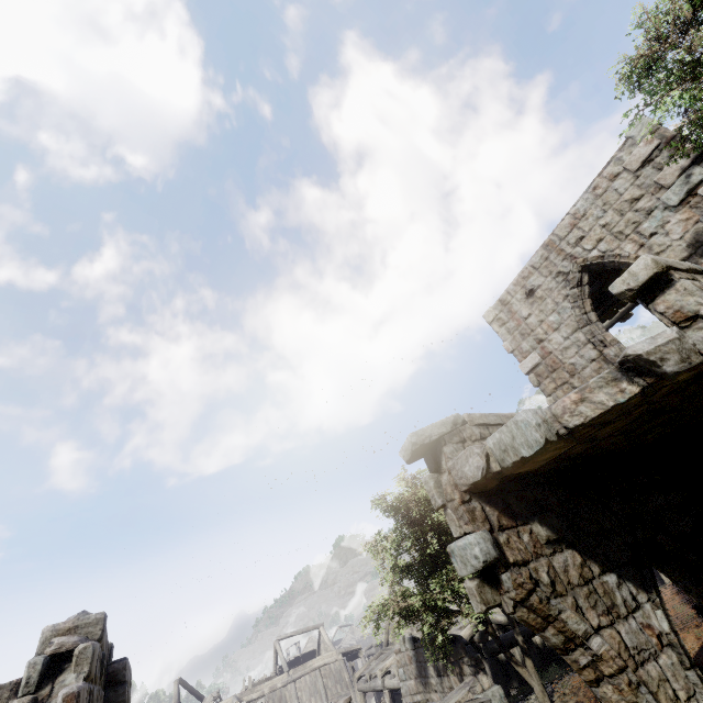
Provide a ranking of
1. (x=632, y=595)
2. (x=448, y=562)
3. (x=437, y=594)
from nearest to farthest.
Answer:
(x=632, y=595) → (x=437, y=594) → (x=448, y=562)

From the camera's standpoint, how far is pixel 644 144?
7.72 m

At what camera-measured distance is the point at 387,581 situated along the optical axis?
520 inches

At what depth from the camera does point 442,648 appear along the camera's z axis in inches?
441

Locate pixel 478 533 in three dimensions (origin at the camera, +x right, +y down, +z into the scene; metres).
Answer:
(1.57, 2.25, 4.35)

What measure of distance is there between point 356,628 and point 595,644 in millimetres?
96195

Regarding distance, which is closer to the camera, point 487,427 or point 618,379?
point 618,379

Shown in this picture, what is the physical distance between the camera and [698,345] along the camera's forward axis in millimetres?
3336

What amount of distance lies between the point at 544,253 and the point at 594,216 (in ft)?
4.69

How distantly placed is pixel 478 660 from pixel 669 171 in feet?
46.2

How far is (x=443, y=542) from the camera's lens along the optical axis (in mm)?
11359

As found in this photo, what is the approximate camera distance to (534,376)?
1001cm

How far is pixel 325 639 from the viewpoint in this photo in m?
35.7

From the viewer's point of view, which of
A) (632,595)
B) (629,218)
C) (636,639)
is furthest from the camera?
(629,218)

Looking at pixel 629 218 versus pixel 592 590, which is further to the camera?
pixel 629 218

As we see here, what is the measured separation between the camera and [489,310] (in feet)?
37.6

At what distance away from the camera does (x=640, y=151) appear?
777 centimetres

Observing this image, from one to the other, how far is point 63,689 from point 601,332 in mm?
11298

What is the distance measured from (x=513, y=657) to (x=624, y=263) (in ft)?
39.3

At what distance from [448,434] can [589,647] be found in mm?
2743

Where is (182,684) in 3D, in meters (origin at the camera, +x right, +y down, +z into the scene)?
(-15.66, 30.97, 32.66)

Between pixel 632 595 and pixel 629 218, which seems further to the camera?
pixel 629 218

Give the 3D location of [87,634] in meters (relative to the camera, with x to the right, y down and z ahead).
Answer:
(-3.95, 4.22, 5.25)
